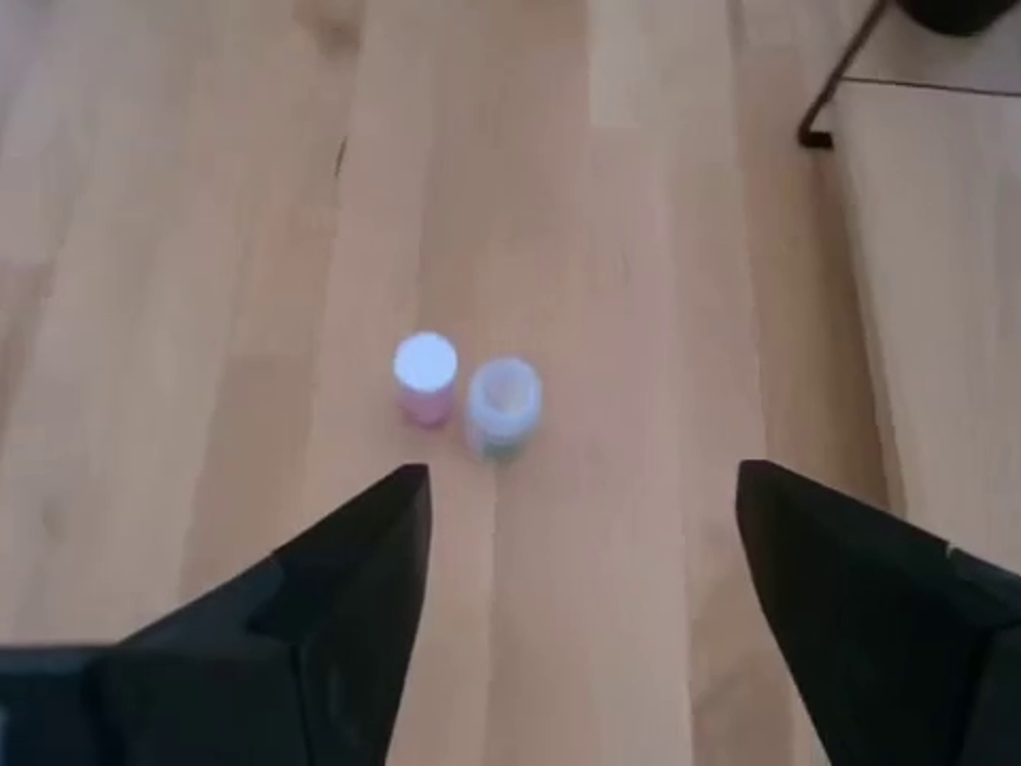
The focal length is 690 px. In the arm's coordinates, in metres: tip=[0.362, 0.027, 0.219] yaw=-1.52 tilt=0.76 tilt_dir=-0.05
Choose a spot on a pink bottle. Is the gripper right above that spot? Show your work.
Pink bottle: at (424, 360)
Spot straight below the gripper: (497, 609)
Gap right in the image ~ -0.037 m
Gap up in the image ~ 0.096 m
Image right, in the arm's axes = (cos(yaw), sin(yaw)) = (cos(-1.52), sin(-1.52)) = (0.051, -0.999)
Image up, in the arm's axes = (-sin(yaw), cos(yaw)) = (0.999, 0.051)
Move = gap right * image right + gap up * image up = -0.037 * (0.051, -0.999) + 0.096 * (0.999, 0.051) = (0.094, 0.042) m
New position = tip + move = (0.362, 0.027) + (0.094, 0.042) = (0.456, 0.069) m
Distance to move = sqrt(0.094**2 + 0.042**2) = 0.103 m
Lined up (within 0.02 m)? 0.103 >= 0.02, so no
